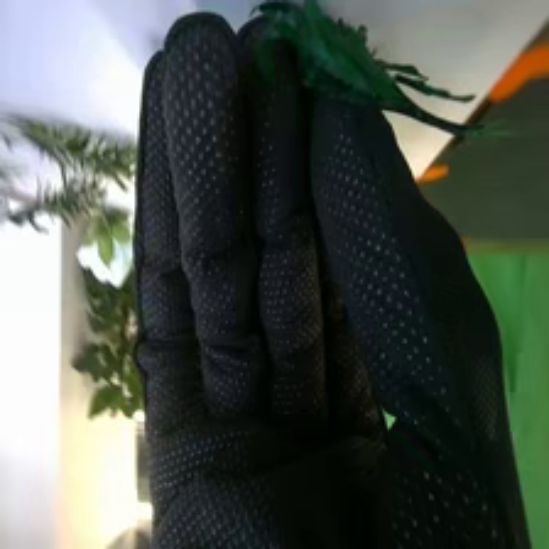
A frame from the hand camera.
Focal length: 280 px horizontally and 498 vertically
Operator: For this image, determine the depth of the spot at pixel (57, 270).
Robot: Approx. 245 centimetres.
Operator: Along the viewing direction, how far away is the spot at pixel (74, 371)?
Robot: Approx. 254 centimetres.
Operator: How far does the camera sit from the spot at pixel (128, 349)?
Robot: Approx. 284 centimetres.
Operator: Compared with the spot at pixel (116, 361), is the spot at pixel (55, 466) closer to the camera? (yes/no)
Robot: Yes.
Operator: Which is closest to the camera between the spot at pixel (64, 376) and the spot at pixel (138, 432)?
Robot: The spot at pixel (64, 376).
